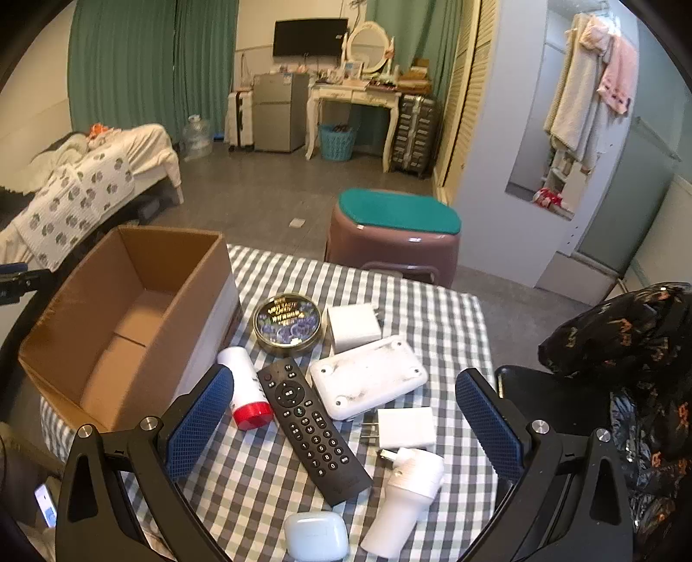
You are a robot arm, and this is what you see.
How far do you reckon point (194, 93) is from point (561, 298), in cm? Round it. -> 421 cm
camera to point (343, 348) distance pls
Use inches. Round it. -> 11 in
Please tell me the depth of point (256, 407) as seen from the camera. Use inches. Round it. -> 8 in
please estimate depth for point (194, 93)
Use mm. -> 2265 mm
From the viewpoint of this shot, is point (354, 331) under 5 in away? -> No
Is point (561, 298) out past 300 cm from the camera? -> No
